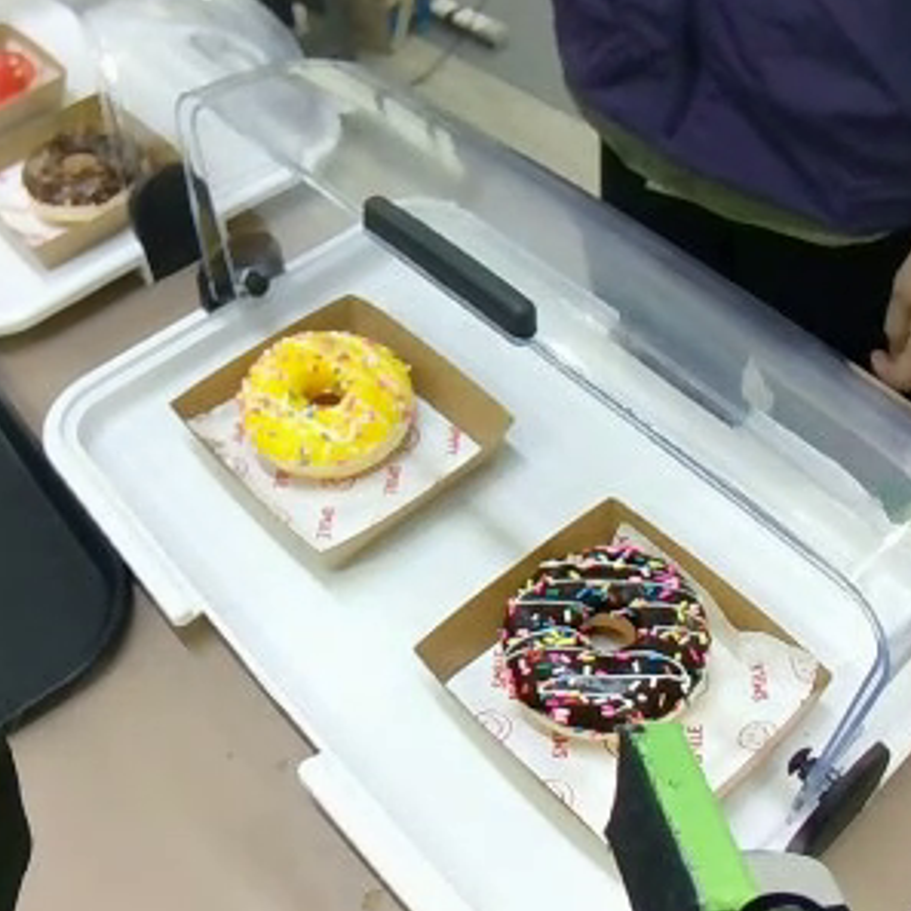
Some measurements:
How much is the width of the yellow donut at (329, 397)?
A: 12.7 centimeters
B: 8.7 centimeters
B
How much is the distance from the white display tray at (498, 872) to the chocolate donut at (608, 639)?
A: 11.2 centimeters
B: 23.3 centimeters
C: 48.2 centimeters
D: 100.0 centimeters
A
